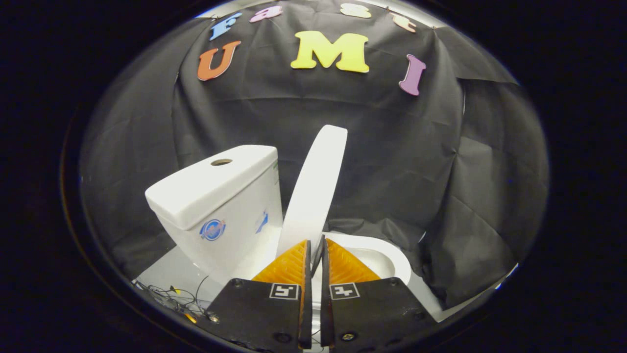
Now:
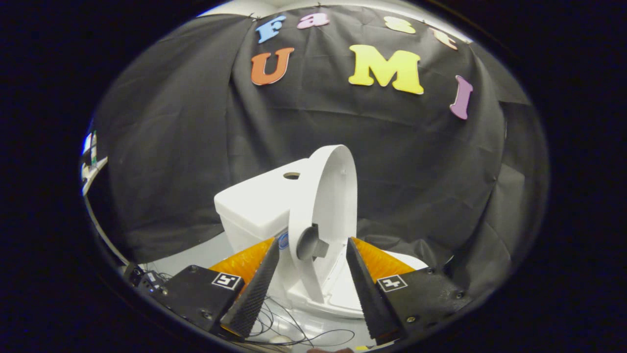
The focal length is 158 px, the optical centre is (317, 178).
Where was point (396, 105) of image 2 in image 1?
[340, 85]
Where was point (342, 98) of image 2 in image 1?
[284, 83]
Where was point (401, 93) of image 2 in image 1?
[346, 73]
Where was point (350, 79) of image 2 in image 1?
[293, 64]
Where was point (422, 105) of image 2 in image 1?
[368, 83]
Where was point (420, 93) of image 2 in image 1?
[365, 72]
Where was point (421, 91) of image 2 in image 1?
[366, 69]
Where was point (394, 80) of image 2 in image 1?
[338, 61]
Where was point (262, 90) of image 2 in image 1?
[206, 85]
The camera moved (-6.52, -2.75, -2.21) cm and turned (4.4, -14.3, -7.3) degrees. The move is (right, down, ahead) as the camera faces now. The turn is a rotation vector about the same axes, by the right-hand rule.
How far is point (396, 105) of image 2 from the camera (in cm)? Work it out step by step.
Same point in image 1: (340, 85)
Lens distortion: too large to triangulate
Estimated depth ≈ 65.0 cm
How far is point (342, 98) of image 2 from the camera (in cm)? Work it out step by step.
Same point in image 1: (284, 83)
Lens distortion: too large to triangulate
Estimated depth ≈ 74.3 cm
